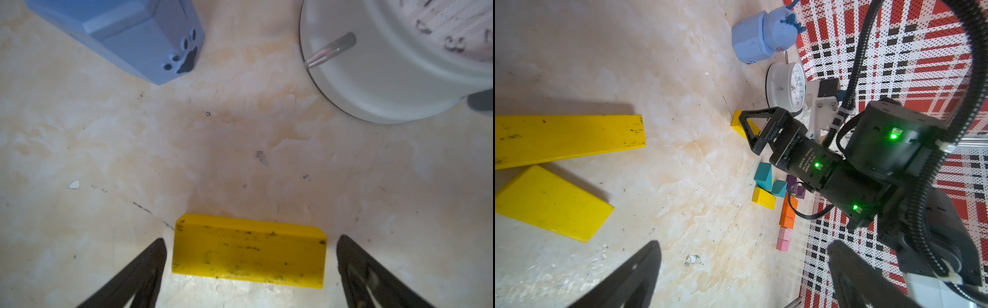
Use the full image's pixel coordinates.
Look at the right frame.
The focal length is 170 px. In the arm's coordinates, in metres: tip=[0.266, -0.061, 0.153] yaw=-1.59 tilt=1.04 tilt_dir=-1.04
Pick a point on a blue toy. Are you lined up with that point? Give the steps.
Blue toy: at (759, 34)
Spot straight below the gripper: (628, 206)
Gap right in the picture ≈ 0.145 m
Gap up in the picture ≈ 0.214 m
Picture right, in the arm's axes = (cos(yaw), sin(yaw)) = (cos(-1.59), sin(-1.59)) = (-0.019, -1.000)
Picture up, in the arm's axes = (-sin(yaw), cos(yaw)) = (1.000, -0.019)
Move = gap right * picture right + gap up * picture up = 0.145 * (-0.019, -1.000) + 0.214 * (1.000, -0.019) = (0.211, -0.149) m
New position = tip + move = (0.266, -0.061) + (0.211, -0.149) = (0.477, -0.210) m
Distance to move = sqrt(0.211^2 + (-0.149)^2) = 0.258 m
Lined up (within 0.02 m)? 0.258 >= 0.02, so no
